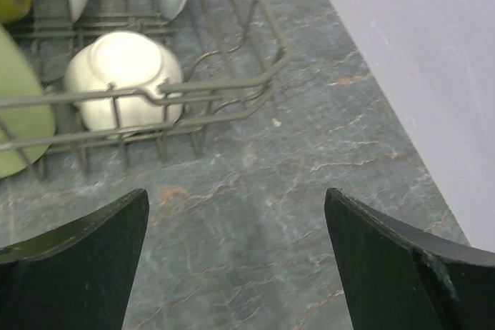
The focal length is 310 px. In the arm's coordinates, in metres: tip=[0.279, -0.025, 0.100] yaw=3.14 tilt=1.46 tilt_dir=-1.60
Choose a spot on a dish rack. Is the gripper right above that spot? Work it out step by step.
Dish rack: pixel (213, 96)
Where the gripper would land: (211, 248)
Gap right in the image ≈ -0.013 m
Gap up in the image ≈ 0.071 m
Image right, in the arm's axes = (cos(yaw), sin(yaw)) = (cos(3.14), sin(3.14)) = (-1.000, 0.002)
Image up, in the arm's axes = (-sin(yaw), cos(yaw)) = (-0.002, -1.000)
Move = gap right · image right + gap up · image up = -0.013 · (-1.000, 0.002) + 0.071 · (-0.002, -1.000) = (0.013, -0.071) m
Goal = tip + move = (0.279, -0.025) + (0.013, -0.071) = (0.292, -0.096) m
Length of the move = √(0.013² + (-0.071)²) = 0.072 m
Lined up (within 0.02 m)? 0.072 ≥ 0.02, so no
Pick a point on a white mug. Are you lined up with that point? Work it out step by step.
White mug: pixel (126, 61)
Where the gripper would land: (211, 248)
Gap right in the image ≈ -0.077 m
Gap up in the image ≈ 0.121 m
Image right, in the arm's axes = (cos(yaw), sin(yaw)) = (cos(3.14), sin(3.14)) = (-1.000, 0.002)
Image up, in the arm's axes = (-sin(yaw), cos(yaw)) = (-0.002, -1.000)
Move = gap right · image right + gap up · image up = -0.077 · (-1.000, 0.002) + 0.121 · (-0.002, -1.000) = (0.077, -0.121) m
Goal = tip + move = (0.279, -0.025) + (0.077, -0.121) = (0.356, -0.146) m
Length of the move = √(0.077² + (-0.121)²) = 0.143 m
Lined up (within 0.02 m)? 0.143 ≥ 0.02, so no
